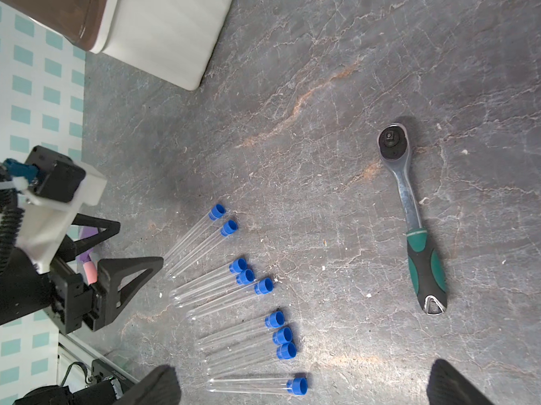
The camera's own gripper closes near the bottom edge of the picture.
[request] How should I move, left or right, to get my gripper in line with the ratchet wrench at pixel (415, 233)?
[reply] right
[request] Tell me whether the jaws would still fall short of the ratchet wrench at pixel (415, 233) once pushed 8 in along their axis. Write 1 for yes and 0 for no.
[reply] 0
